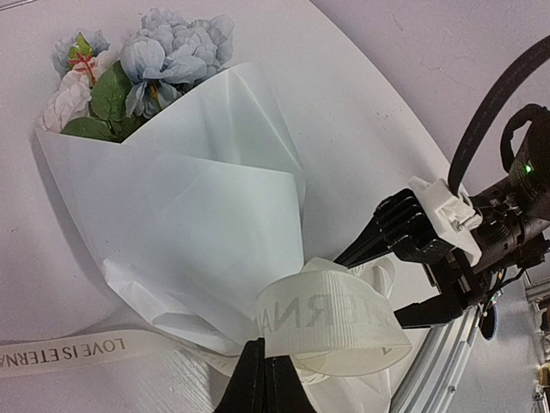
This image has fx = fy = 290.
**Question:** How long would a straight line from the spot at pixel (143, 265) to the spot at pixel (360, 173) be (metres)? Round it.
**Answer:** 0.33

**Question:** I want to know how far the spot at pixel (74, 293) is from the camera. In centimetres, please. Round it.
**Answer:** 18

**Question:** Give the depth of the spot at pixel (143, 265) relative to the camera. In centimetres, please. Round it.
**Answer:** 13

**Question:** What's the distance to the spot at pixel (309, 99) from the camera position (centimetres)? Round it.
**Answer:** 41

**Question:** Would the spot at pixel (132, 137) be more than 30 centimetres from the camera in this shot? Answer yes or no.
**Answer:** No

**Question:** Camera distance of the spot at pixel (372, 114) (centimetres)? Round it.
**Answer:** 48

